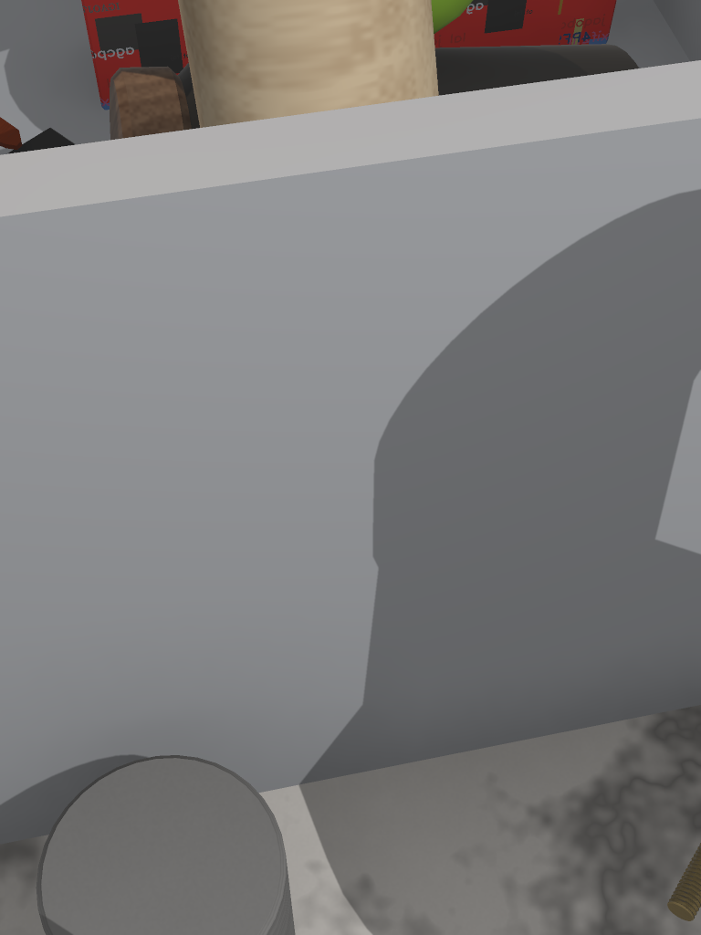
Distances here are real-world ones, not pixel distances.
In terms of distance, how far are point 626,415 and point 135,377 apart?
7.8 centimetres

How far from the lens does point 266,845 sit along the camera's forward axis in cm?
22.9

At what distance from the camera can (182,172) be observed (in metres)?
0.151

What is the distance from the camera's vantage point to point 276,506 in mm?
201

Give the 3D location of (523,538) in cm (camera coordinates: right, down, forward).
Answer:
(3.0, 1.2, 22.4)

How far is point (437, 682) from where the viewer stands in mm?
260

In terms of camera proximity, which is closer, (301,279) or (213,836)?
(301,279)

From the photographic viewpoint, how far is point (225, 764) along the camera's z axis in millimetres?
270

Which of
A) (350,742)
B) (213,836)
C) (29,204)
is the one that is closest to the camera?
(29,204)

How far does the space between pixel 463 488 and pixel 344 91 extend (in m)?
0.080

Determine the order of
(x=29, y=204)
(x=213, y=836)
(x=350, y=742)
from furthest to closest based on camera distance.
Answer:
(x=350, y=742) > (x=213, y=836) > (x=29, y=204)

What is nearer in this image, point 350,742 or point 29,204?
point 29,204

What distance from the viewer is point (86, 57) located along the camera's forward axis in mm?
440

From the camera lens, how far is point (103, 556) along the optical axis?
20.2 cm

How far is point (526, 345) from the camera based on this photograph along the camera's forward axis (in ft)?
0.602

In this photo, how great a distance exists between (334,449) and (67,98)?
0.277m

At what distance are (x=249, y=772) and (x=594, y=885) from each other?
7.6cm

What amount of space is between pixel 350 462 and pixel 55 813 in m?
0.121

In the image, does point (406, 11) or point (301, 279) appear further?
point (406, 11)

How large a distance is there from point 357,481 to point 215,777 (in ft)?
0.230

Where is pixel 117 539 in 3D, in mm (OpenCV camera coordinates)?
(-36, 11, 200)

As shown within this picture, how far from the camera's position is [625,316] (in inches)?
7.21

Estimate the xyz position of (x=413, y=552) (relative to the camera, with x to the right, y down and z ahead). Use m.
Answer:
(0.011, 0.014, 0.220)
